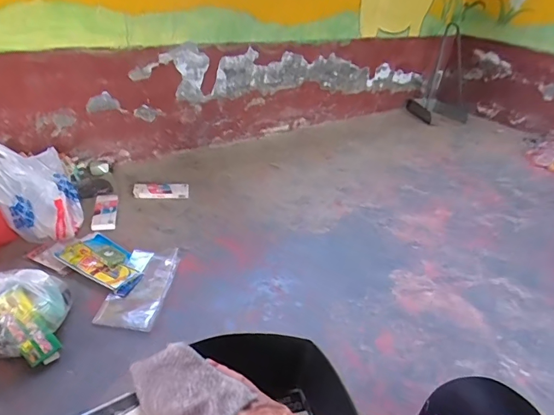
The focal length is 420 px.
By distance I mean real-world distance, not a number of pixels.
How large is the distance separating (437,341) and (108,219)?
3.654 ft

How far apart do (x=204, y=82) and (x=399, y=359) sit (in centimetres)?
156.9

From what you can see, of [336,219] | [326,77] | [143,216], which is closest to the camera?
[143,216]

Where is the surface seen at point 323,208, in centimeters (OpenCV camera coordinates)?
(19.4, 0.6, 176.5)

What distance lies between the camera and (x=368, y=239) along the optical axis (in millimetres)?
1560

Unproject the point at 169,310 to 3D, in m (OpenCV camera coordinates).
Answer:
(-0.297, 0.285, 1.129)

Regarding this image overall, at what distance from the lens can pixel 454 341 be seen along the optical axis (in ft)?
3.803

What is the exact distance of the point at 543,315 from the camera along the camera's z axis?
131.6 cm

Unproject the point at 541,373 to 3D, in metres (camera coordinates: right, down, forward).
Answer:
(0.675, 0.425, 1.101)

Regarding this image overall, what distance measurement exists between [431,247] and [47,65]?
5.226 ft

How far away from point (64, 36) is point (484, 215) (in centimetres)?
184.4

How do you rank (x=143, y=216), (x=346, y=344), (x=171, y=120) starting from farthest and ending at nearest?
1. (x=171, y=120)
2. (x=143, y=216)
3. (x=346, y=344)

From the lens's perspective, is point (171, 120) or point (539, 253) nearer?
point (539, 253)

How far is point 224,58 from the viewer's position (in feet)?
6.790

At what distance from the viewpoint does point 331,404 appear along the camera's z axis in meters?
0.841

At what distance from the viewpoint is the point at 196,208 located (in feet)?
5.445

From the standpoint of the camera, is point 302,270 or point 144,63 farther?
point 144,63

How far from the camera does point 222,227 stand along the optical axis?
62.16 inches

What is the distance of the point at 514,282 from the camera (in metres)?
1.417

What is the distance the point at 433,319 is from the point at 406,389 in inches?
11.01

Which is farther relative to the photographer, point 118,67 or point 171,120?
point 171,120

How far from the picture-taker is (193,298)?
1197 mm

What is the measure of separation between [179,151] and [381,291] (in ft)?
4.055
